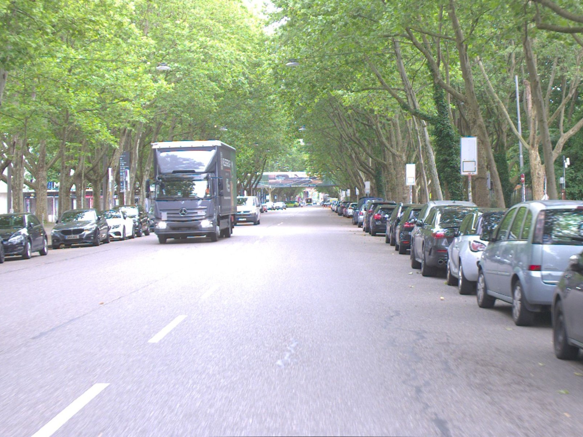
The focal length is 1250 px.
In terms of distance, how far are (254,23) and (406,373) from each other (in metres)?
65.2

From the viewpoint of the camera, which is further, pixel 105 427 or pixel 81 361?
pixel 81 361

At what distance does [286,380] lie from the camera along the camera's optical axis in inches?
417

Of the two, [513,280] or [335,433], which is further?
[513,280]

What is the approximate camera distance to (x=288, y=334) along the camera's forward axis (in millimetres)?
14183

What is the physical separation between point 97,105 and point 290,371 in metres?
47.4

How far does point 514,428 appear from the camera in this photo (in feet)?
28.0

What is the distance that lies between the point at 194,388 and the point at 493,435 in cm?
275

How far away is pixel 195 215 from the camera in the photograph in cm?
4692

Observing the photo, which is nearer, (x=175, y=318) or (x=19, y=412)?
(x=19, y=412)

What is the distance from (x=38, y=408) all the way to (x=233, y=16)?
213 feet

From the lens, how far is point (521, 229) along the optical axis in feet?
55.2

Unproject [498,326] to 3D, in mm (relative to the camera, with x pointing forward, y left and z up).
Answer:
(15751, -2614, -1356)

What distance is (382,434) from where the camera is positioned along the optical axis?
26.6ft

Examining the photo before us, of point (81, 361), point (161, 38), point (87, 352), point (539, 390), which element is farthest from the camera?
point (161, 38)

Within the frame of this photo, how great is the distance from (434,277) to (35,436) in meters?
18.4

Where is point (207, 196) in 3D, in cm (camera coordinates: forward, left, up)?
(4687, 315, 81)

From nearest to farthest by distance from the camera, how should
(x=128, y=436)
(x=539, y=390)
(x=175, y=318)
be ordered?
(x=128, y=436)
(x=539, y=390)
(x=175, y=318)

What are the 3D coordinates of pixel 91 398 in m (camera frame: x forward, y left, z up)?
(9.68, 1.55, -1.38)

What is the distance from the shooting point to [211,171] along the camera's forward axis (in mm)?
47244

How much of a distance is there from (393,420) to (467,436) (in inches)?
27.7

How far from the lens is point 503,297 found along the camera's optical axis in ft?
58.2

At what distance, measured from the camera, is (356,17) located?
38.2 meters
